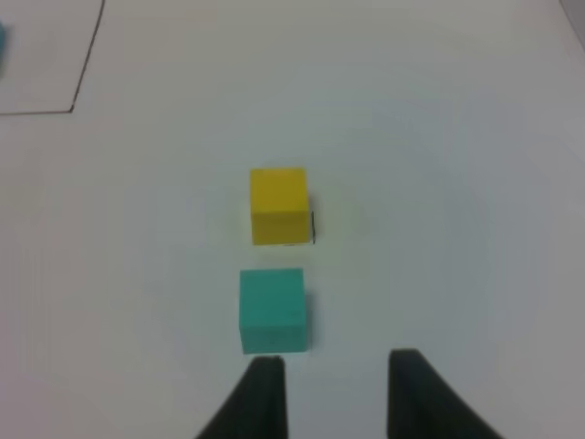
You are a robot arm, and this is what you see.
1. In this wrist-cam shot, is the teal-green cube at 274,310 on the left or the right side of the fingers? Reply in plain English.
To reach the teal-green cube at 274,310, the hand has to go left.
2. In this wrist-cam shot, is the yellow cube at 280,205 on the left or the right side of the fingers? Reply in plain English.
To reach the yellow cube at 280,205, the hand has to go left.
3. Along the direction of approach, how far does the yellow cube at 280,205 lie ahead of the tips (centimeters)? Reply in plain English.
For the fingertips to be even with the yellow cube at 280,205, the arm must advance 28.1 cm.
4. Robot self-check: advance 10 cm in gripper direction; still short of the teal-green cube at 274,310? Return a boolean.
True
